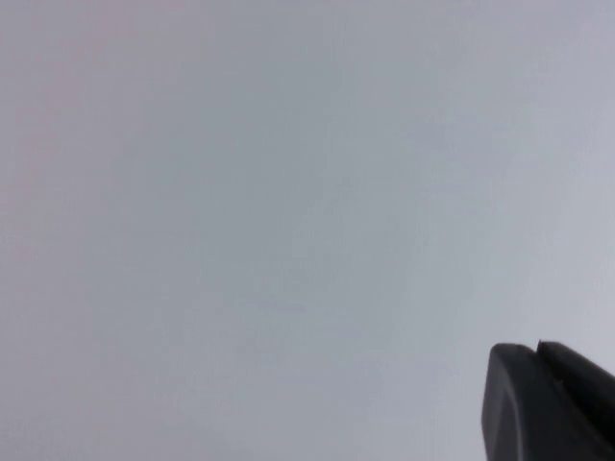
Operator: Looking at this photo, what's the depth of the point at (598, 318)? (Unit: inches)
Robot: 20.6 inches
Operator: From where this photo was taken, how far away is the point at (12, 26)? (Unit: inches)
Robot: 17.6 inches
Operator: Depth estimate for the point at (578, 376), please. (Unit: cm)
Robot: 9.8 centimeters
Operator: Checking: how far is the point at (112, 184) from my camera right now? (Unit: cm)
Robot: 48.5 centimeters
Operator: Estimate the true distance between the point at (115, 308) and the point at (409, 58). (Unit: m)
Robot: 0.326 meters
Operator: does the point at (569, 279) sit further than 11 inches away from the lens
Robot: yes
